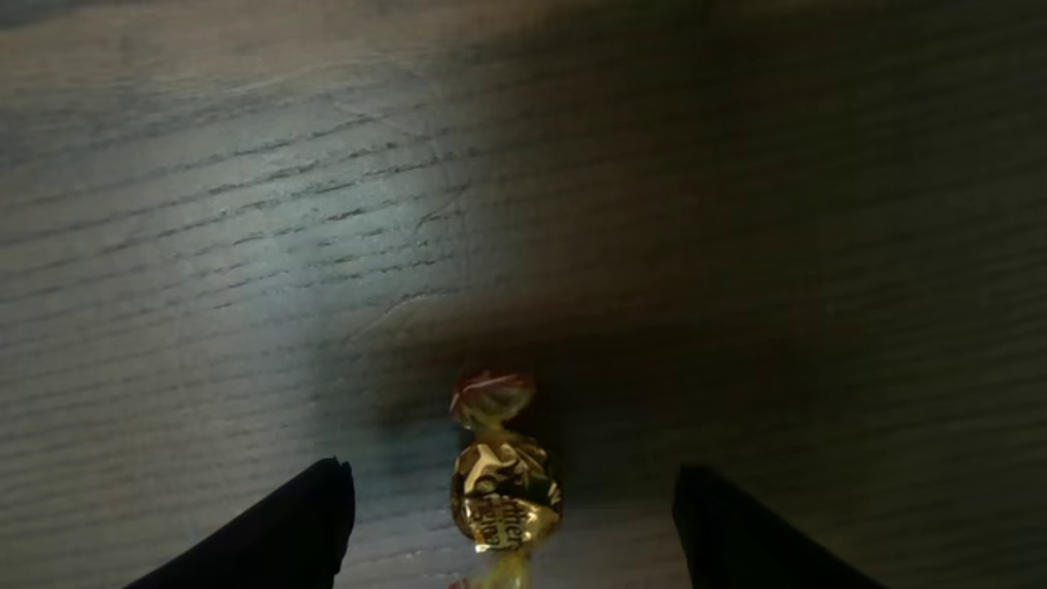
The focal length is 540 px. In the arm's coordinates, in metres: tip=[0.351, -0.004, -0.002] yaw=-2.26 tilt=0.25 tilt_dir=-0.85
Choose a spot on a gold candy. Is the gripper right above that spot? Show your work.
Gold candy: at (503, 481)
Going straight down, the gripper lands at: (522, 458)
Offset right in the picture ≈ -0.004 m
Offset up in the picture ≈ -0.003 m
Picture right, in the arm's axes = (cos(yaw), sin(yaw)) = (cos(-2.26), sin(-2.26)) = (-0.636, -0.772)
Picture up, in the arm's axes = (-sin(yaw), cos(yaw)) = (0.772, -0.636)
Move = offset right · picture right + offset up · picture up = -0.004 · (-0.636, -0.772) + (-0.003) · (0.772, -0.636) = (0.000, 0.005) m
New position = tip + move = (0.351, -0.004) + (0.000, 0.005) = (0.351, 0.001) m
Length of the move = √(0.000² + 0.005²) = 0.005 m
Lined up (within 0.02 m)? 0.005 < 0.02, so yes
